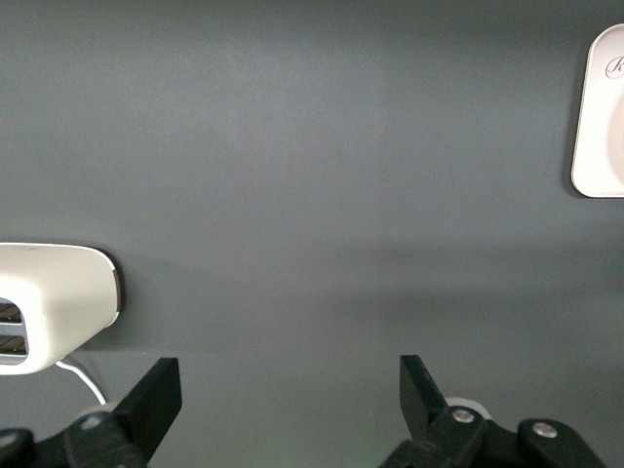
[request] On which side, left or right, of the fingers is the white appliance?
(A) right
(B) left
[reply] B
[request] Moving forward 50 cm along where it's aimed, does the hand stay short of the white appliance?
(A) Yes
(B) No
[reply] B
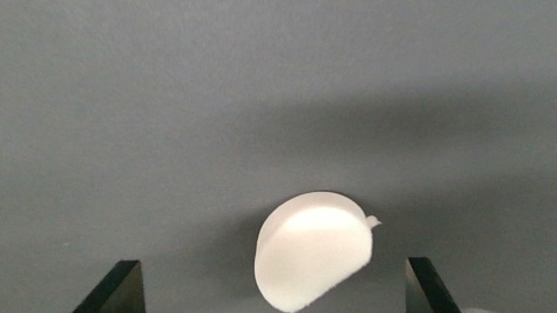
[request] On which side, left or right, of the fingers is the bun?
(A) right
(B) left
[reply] A
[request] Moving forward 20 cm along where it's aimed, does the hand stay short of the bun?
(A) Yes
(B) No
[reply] B
